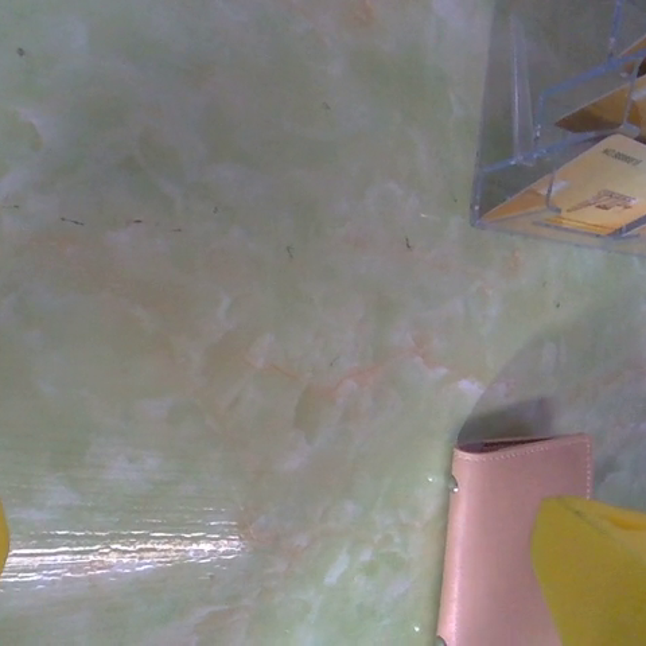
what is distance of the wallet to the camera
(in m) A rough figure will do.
It's about 0.24 meters away.
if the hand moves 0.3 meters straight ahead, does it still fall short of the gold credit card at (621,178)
Nope.
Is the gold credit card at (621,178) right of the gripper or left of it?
I'm going with right.
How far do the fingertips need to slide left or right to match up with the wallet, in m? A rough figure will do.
My estimate is 0.10 meters right.
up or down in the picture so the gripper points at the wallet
It's down.
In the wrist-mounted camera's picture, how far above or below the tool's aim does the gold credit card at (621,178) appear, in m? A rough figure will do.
Shift 0.02 meters up to line up.
